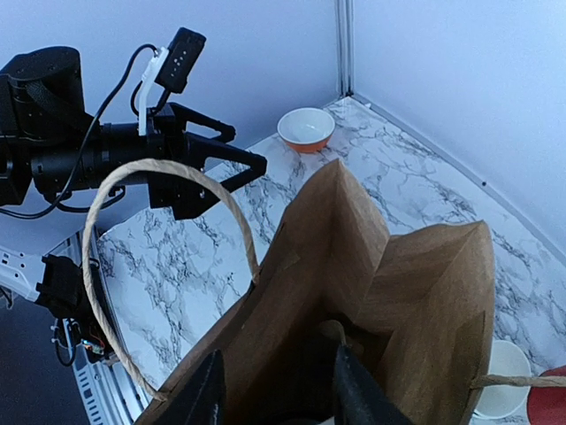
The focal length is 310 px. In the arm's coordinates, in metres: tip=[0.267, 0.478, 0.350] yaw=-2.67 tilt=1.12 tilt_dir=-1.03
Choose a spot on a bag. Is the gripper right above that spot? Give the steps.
Bag: pixel (409, 296)
Spot straight below the gripper: (312, 399)
Offset right in the picture: about 0.094 m
Offset up in the picture: about 0.069 m
Picture right, in the arm's axes = (cos(yaw), sin(yaw)) = (cos(-2.67), sin(-2.67)) = (-0.891, -0.454)
Picture up, in the arm's axes = (-sin(yaw), cos(yaw)) = (0.454, -0.891)
Move = offset right * picture right + offset up * picture up = 0.094 * (-0.891, -0.454) + 0.069 * (0.454, -0.891) = (-0.052, -0.104) m
New position = tip + move = (0.267, 0.478) + (-0.052, -0.104) = (0.215, 0.374) m
Distance to move = sqrt((-0.052)^2 + (-0.104)^2) = 0.116 m
Lined up (within 0.02 m)? 0.116 >= 0.02, so no
